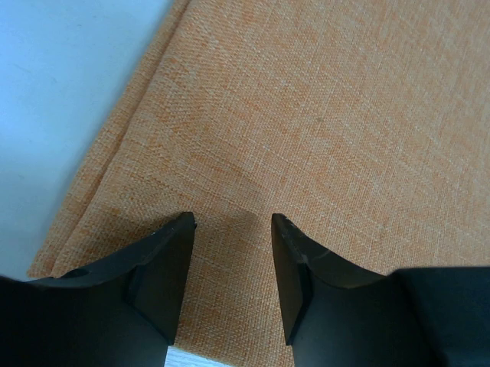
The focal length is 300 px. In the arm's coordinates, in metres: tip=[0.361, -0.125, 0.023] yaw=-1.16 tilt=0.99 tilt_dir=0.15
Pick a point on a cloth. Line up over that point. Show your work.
Cloth: pixel (334, 115)
Spot straight below the gripper: (231, 219)
Gap right in the image: about 0.065 m
Gap up in the image: about 0.062 m
Image right, in the arm's axes = (cos(yaw), sin(yaw)) = (cos(-1.16), sin(-1.16)) = (0.399, -0.917)
Image up, in the arm's axes = (-sin(yaw), cos(yaw)) = (0.917, 0.399)
Move = gap right * image right + gap up * image up = 0.065 * (0.399, -0.917) + 0.062 * (0.917, 0.399) = (0.083, -0.035) m
Target = tip + move = (0.361, -0.125) + (0.083, -0.035) = (0.444, -0.160) m
Length of the move = sqrt(0.083^2 + (-0.035)^2) = 0.090 m
Lined up already (within 0.02 m)? 0.090 >= 0.02, so no
